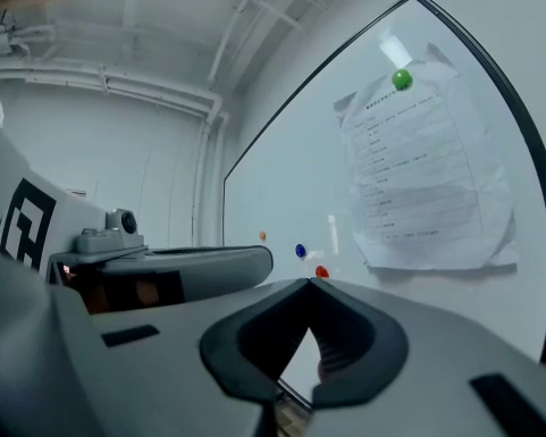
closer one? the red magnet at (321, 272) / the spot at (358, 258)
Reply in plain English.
The red magnet at (321, 272) and the spot at (358, 258) differ in depth, and the closer of them is the spot at (358, 258).

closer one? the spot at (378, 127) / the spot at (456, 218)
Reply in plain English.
The spot at (378, 127) and the spot at (456, 218) differ in depth, and the closer of them is the spot at (456, 218).

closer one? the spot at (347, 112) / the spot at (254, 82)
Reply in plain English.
The spot at (347, 112) and the spot at (254, 82) differ in depth, and the closer of them is the spot at (347, 112).

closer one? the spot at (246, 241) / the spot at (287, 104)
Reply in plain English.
The spot at (246, 241) and the spot at (287, 104) differ in depth, and the closer of them is the spot at (287, 104).

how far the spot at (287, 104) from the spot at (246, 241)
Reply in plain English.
Between the spot at (287, 104) and the spot at (246, 241), the distance is 51.8 cm.

